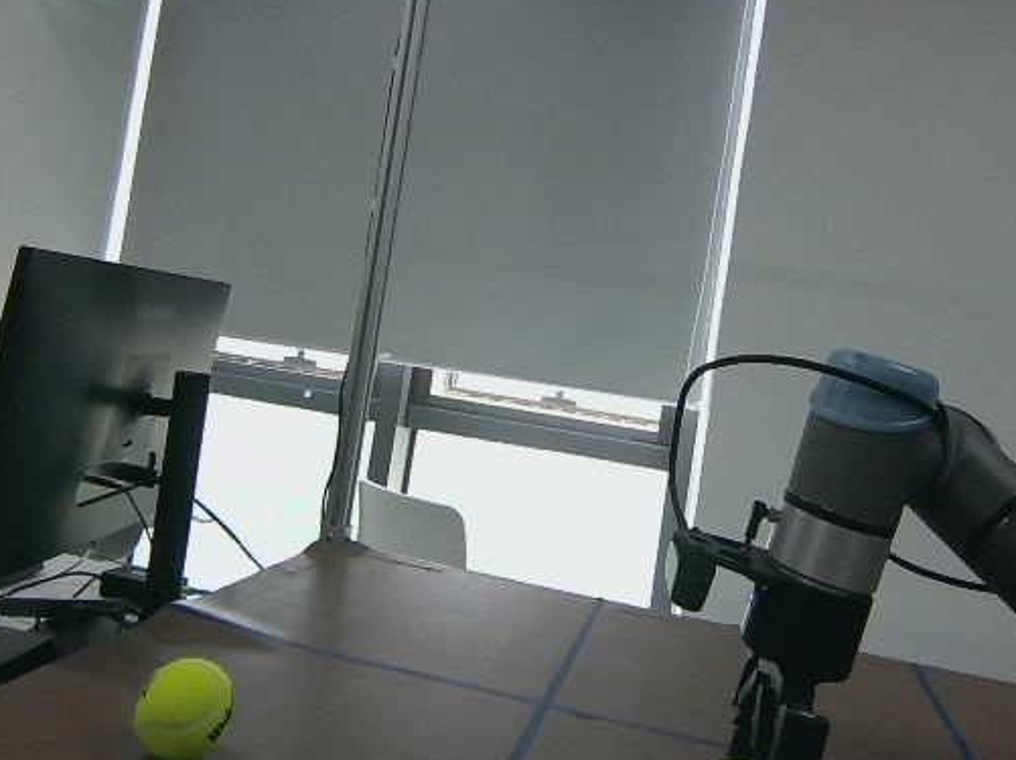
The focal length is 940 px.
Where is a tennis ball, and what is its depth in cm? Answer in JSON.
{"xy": [185, 706], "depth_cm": 65.5}
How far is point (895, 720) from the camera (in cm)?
97.5
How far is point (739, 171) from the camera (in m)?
2.433
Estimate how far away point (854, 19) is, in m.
2.416
